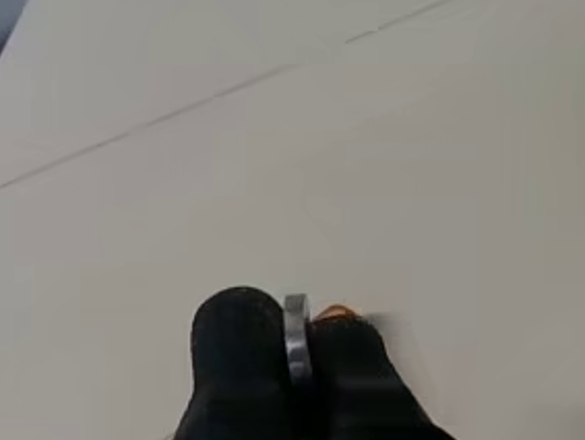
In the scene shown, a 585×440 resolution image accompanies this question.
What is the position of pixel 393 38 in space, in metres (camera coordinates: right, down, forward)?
(0.033, -0.061, 0.287)

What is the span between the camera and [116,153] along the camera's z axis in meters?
0.422

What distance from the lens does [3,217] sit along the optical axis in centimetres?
50.7

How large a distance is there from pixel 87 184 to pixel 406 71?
21.7 centimetres

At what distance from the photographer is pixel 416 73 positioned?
267 mm

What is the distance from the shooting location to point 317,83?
0.309 metres

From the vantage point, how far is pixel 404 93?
0.266 meters

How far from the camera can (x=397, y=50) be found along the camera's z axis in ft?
0.927

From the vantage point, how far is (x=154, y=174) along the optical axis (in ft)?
1.225

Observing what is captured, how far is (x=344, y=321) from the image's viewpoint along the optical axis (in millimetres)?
97

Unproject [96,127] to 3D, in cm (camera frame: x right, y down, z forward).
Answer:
(-11.2, -5.3, 46.3)

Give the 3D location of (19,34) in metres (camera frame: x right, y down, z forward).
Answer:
(-0.248, -0.169, 0.733)

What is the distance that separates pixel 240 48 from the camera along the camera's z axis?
1.229 ft

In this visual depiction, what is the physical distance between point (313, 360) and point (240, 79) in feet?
0.933
